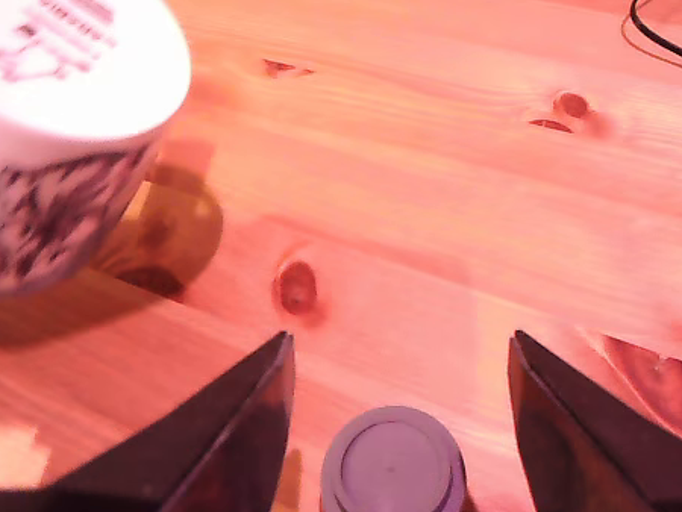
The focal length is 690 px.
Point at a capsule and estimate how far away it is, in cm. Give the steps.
Pixel: (394, 480)
Opposite edges: (323, 459), (462, 506)
Apparent size = √((462 − 323)² + (506 − 459)²) = 147 px
Real size ≈ 3.8 cm
Depth = focal length × real size / apparent size = 690 × 3.8 / 147 = 17.8 cm
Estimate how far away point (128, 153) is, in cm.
20.4
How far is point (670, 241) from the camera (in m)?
0.267
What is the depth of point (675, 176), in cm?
28.8
